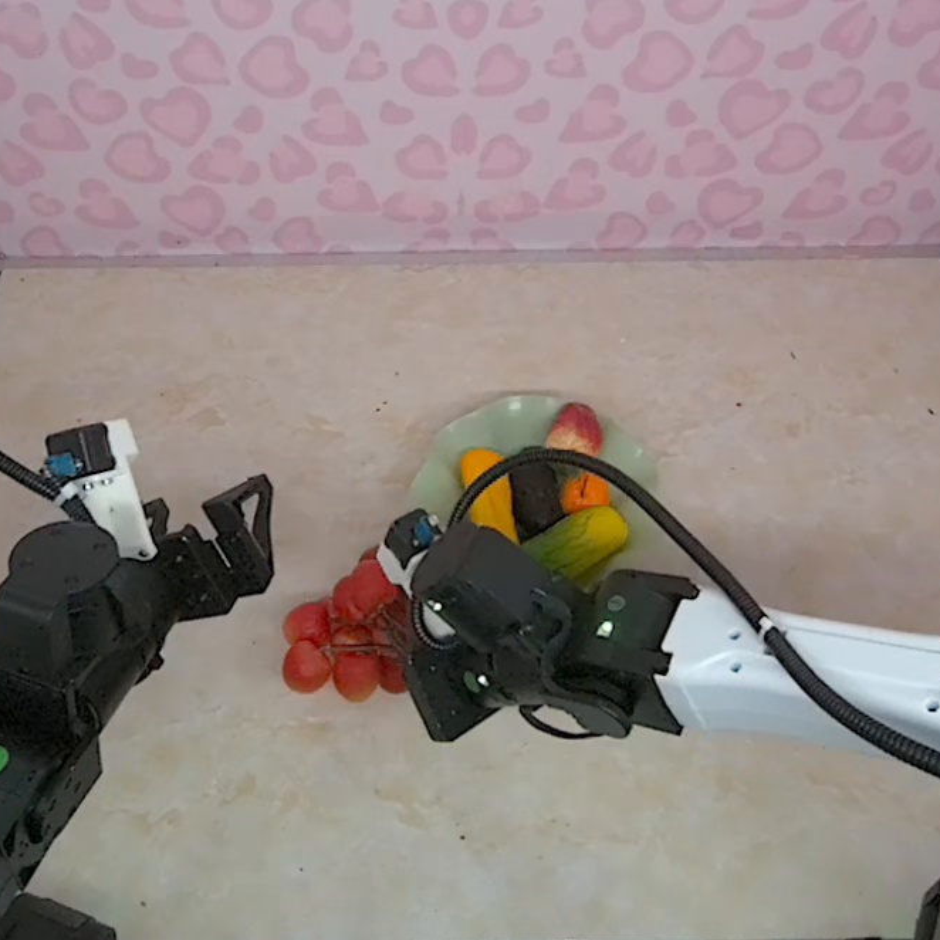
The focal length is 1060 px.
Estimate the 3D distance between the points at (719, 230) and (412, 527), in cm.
67.9
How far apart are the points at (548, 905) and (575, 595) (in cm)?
31.5
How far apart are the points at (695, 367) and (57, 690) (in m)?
0.780
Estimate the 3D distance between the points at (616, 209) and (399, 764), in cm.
66.1
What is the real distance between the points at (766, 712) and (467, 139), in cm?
74.6
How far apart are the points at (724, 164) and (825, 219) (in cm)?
15.8
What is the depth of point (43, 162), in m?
1.165
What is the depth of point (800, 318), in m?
1.191
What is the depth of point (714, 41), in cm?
106.1
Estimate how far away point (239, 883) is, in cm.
81.5
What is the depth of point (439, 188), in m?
1.194
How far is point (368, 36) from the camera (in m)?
1.055
